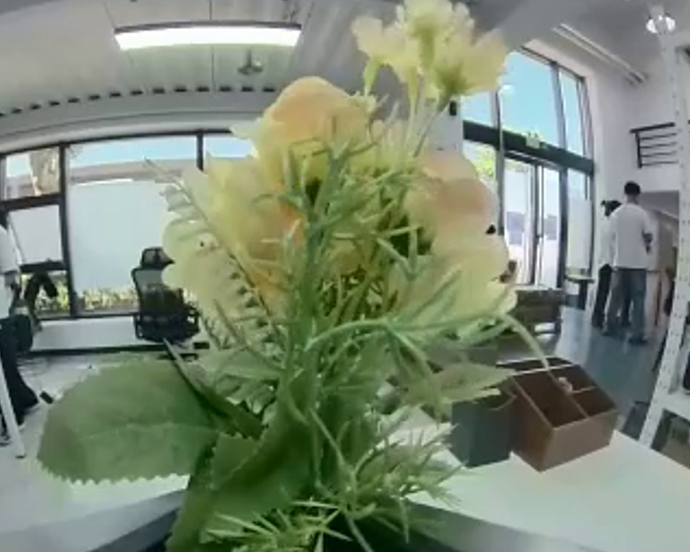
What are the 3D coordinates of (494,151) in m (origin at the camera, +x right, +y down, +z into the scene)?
(2.085, -1.730, 4.477)

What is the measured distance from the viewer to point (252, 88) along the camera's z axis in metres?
3.16

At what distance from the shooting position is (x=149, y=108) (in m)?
2.90

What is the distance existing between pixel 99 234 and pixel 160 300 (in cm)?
135.0

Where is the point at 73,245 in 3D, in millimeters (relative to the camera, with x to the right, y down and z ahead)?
(-3049, -453, 2994)

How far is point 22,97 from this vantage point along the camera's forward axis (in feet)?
7.13

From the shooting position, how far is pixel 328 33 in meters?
2.40

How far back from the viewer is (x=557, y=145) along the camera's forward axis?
191.58 inches

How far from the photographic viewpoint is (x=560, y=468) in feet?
1.34

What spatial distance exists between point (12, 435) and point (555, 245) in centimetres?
646.5

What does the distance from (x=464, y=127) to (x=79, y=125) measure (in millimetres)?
4573

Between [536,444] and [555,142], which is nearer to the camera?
[536,444]

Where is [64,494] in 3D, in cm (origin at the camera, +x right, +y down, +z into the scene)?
(-127.9, 100.2, 97.3)

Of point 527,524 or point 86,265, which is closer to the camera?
point 527,524

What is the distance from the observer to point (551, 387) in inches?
19.97

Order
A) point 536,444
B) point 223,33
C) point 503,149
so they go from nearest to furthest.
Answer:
point 536,444 < point 223,33 < point 503,149

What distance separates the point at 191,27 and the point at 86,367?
302.6 centimetres

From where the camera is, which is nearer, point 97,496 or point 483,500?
point 483,500

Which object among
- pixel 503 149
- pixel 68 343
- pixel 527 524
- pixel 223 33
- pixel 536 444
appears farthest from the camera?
pixel 503 149

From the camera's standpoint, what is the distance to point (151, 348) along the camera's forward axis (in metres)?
3.15

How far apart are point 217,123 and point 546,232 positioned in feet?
15.52

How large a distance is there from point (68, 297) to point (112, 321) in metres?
0.70

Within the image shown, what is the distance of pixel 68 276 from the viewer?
2.98 metres
